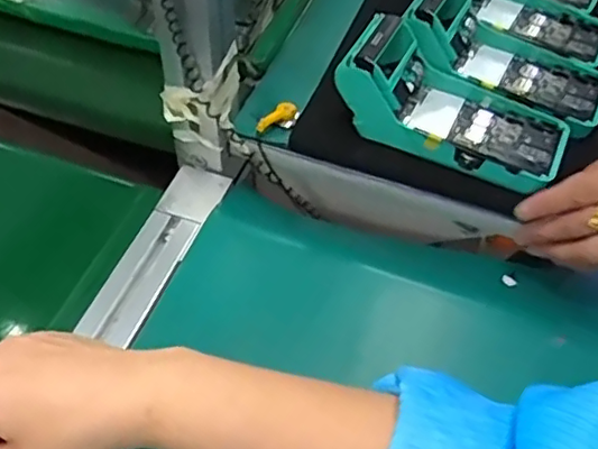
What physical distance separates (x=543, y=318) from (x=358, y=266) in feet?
0.46

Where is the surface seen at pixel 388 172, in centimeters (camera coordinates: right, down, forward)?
(6.9, -3.9, 50.3)

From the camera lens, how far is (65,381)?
319 millimetres

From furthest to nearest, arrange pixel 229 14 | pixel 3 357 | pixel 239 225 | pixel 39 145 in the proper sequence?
1. pixel 39 145
2. pixel 239 225
3. pixel 229 14
4. pixel 3 357

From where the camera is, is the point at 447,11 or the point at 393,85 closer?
the point at 393,85

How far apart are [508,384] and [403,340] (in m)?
0.09

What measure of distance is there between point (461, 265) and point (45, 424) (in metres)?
0.32

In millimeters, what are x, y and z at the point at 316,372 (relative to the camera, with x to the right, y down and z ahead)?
(15, 127, 556)

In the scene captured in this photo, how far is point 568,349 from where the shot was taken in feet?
1.51

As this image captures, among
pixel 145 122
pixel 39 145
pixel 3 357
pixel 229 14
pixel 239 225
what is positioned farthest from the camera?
pixel 39 145

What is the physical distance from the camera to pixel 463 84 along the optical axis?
0.52 metres

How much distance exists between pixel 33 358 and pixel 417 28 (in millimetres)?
362

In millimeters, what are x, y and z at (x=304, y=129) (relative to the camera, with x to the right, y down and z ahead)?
(4, -74, 515)

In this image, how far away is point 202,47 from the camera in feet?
1.47

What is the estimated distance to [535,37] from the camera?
583 millimetres

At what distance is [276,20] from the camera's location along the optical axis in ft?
1.98

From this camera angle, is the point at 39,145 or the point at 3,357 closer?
the point at 3,357

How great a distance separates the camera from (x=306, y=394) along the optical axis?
1.111 ft

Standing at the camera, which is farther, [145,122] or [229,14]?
[145,122]

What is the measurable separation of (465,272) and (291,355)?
0.16m

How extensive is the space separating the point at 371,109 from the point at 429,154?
5.5 centimetres

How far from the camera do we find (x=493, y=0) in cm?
61.3

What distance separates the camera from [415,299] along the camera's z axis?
19.78 inches
